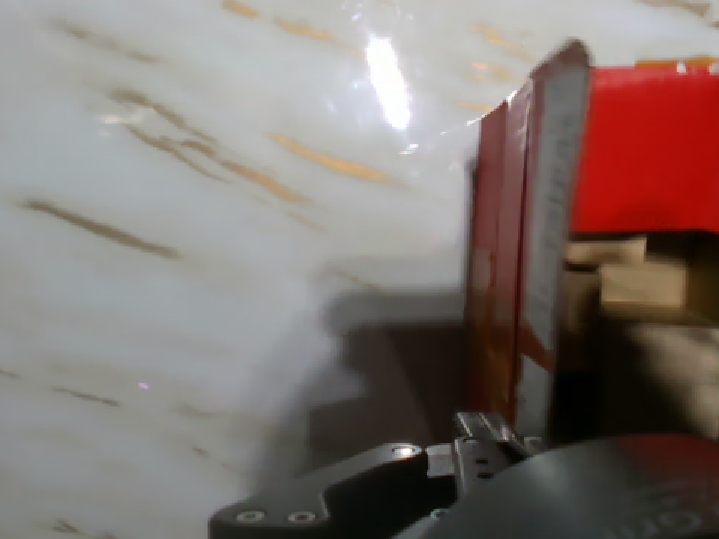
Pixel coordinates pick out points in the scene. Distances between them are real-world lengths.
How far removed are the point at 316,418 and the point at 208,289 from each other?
9.6cm

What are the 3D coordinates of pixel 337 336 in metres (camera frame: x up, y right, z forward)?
(-0.038, -0.012, 0.383)

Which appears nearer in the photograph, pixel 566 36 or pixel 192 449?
pixel 566 36

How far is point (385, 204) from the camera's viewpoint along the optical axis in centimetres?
37.4

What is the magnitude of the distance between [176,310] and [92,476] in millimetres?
110

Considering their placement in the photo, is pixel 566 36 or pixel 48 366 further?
pixel 48 366

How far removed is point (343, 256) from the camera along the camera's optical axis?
1.239ft

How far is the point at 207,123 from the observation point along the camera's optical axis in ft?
1.22

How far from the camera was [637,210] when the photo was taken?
0.25m

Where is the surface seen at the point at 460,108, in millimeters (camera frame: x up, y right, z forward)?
(87, 55, 368)

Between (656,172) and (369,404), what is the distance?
20.9cm

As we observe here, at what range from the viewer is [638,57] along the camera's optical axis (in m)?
0.36

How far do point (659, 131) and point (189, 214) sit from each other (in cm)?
24.4

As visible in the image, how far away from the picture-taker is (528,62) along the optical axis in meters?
0.36

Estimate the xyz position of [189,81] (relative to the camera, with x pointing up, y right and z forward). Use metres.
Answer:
(0.101, -0.092, 0.368)

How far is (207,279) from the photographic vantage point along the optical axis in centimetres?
38.0

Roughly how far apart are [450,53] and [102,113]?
191mm

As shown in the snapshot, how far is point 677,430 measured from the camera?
1.048ft

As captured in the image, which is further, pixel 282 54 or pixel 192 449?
pixel 192 449

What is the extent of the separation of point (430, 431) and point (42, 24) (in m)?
0.31

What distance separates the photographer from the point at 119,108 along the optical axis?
1.216ft
